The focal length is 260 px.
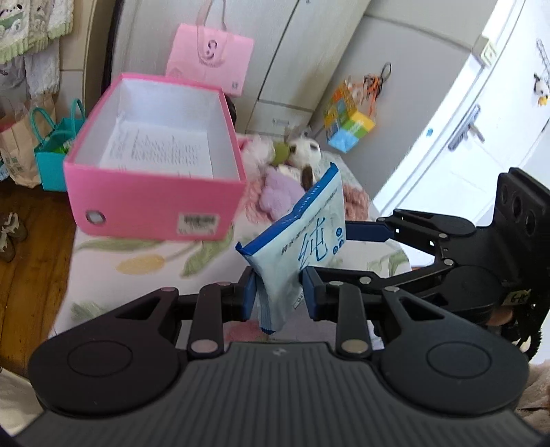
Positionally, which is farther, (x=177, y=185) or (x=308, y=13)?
(x=308, y=13)

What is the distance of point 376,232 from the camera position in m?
0.222

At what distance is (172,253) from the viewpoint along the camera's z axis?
300 millimetres

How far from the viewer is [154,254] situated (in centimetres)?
28.8

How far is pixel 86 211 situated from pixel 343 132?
94.1 cm

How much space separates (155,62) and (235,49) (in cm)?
33.9

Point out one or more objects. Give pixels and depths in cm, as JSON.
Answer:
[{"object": "pink box", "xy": [155, 165], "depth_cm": 38.8}, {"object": "desk", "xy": [103, 254], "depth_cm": 25.4}]

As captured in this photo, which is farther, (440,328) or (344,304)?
(344,304)

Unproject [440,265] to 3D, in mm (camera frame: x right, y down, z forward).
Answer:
(116, 38, 153)

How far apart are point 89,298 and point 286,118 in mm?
1285

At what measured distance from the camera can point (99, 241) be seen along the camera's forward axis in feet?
0.862

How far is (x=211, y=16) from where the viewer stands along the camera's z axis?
2.567ft

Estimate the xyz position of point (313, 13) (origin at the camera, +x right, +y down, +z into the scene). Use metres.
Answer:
(0.164, -0.897, 0.894)

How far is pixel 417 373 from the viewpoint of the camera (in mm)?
46

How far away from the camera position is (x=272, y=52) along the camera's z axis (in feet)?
3.280

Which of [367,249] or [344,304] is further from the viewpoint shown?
[367,249]

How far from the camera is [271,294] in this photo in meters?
0.137

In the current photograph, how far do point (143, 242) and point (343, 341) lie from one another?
0.295m
